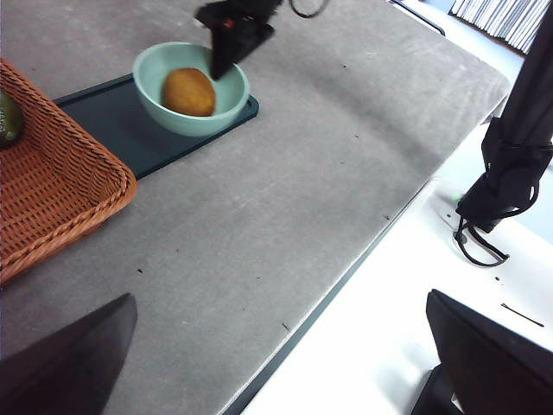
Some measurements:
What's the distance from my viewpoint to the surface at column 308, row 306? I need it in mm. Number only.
418
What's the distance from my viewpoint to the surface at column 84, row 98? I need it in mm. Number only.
522
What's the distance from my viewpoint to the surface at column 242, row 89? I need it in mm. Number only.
503
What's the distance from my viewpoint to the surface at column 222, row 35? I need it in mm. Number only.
465
